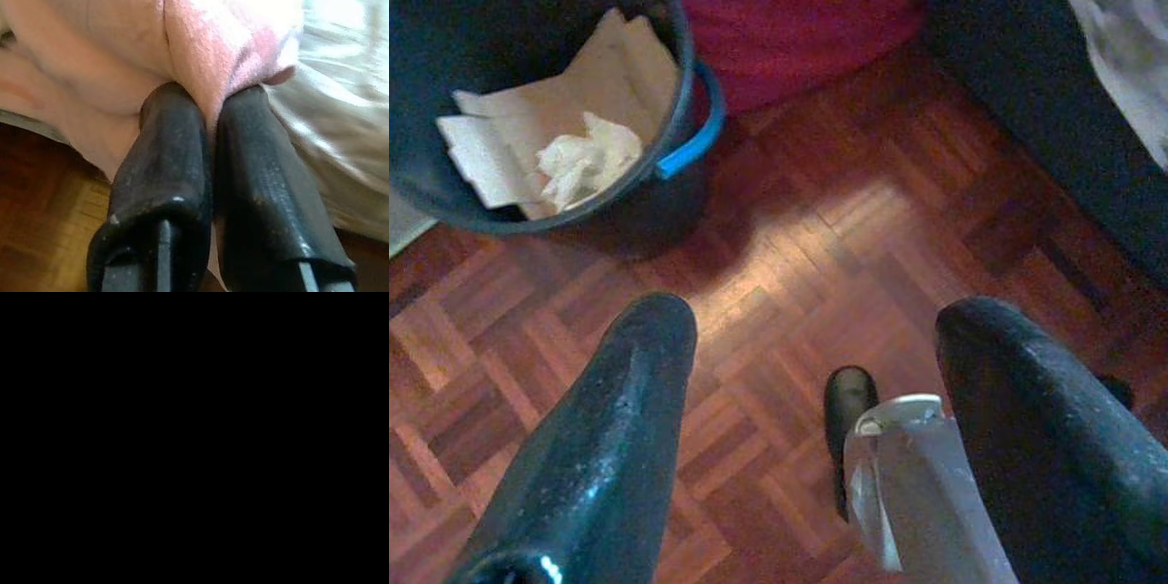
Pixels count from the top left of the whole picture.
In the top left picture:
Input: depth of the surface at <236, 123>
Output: 6.4 centimeters
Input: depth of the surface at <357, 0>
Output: 33.3 centimeters
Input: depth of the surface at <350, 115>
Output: 32.2 centimeters
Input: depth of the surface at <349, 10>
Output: 33.0 centimeters
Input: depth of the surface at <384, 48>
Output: 32.5 centimeters
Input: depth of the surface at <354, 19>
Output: 32.9 centimeters
